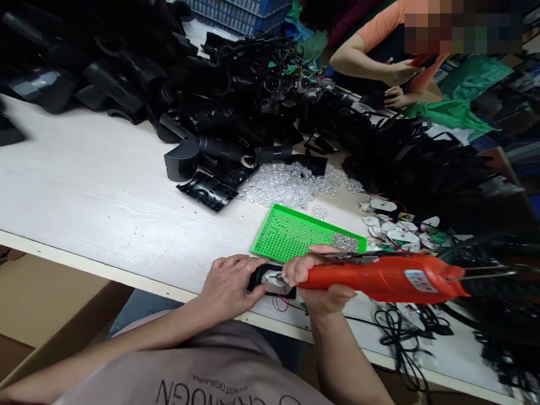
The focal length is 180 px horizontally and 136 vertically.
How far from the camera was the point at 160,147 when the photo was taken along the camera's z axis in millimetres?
403

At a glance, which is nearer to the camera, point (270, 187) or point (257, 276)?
point (257, 276)

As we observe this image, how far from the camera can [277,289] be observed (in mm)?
314

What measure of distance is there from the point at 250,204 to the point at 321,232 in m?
0.19

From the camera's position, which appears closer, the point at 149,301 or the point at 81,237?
the point at 81,237

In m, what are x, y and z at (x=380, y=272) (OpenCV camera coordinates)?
(0.088, 0.077, 0.160)

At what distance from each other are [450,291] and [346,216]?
1.286 feet

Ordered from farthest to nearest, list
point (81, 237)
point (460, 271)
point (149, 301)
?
point (149, 301) > point (81, 237) > point (460, 271)

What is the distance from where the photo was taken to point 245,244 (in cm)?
36.7

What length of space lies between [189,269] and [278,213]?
23.7 centimetres

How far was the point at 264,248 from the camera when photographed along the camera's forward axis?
14.59 inches

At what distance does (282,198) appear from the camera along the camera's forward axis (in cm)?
43.8

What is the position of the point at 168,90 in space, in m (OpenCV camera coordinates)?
(-0.217, -0.317, 0.360)

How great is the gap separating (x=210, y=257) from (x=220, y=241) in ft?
0.14

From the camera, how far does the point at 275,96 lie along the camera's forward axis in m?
0.63

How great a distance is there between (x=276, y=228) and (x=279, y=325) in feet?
0.74

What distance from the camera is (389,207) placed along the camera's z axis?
52.7 centimetres

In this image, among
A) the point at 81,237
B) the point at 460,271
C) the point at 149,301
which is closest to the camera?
the point at 460,271

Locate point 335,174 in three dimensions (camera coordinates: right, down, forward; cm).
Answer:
(19.8, -11.5, 59.0)

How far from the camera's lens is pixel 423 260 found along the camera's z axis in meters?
0.14

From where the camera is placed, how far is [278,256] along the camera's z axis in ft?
1.23

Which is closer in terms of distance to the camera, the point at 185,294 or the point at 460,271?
the point at 460,271

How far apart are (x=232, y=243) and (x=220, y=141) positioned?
0.29 m
